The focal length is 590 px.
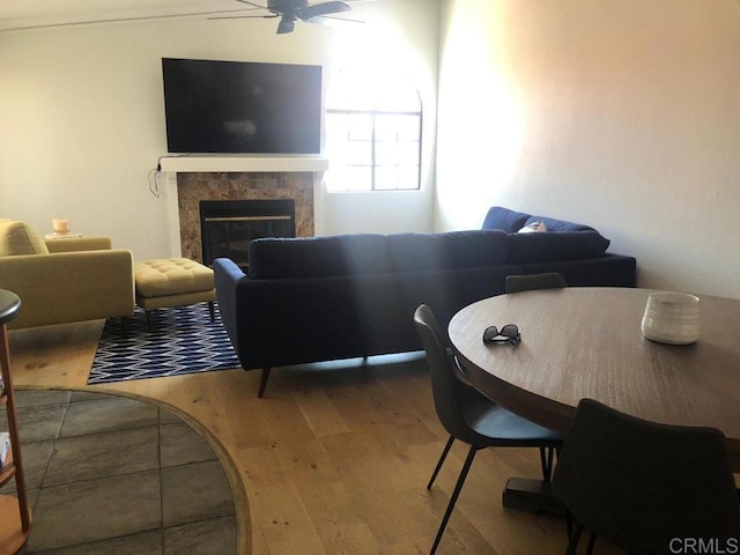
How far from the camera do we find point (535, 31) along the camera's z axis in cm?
507

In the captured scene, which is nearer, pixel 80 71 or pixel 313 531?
pixel 313 531

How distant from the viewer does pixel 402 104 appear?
7262 mm

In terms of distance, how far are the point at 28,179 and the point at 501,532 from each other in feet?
19.4

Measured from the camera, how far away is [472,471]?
98.9 inches

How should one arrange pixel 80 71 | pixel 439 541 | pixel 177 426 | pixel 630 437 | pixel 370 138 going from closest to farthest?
pixel 630 437, pixel 439 541, pixel 177 426, pixel 80 71, pixel 370 138

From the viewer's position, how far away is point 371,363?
380 centimetres

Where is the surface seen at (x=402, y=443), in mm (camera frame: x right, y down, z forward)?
(153, 771, 2744)

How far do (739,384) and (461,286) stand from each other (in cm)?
209

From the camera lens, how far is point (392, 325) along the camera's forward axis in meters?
3.39

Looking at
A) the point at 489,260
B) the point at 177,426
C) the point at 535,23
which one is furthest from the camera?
the point at 535,23

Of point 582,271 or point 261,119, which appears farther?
point 261,119

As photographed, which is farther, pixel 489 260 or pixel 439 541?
pixel 489 260

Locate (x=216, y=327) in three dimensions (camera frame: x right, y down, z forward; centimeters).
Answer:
(-121, 40, 466)

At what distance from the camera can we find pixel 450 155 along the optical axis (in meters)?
6.97

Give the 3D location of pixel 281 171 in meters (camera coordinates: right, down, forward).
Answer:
(-1.00, -1.19, 6.65)

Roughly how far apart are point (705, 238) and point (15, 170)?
20.4 ft

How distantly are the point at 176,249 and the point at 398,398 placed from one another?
13.2 ft

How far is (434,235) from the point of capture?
3.43 metres

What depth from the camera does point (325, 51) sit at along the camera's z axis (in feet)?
22.1

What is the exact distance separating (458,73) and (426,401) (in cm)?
458

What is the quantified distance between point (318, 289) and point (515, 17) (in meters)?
3.64

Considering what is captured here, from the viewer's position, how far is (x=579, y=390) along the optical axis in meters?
1.39
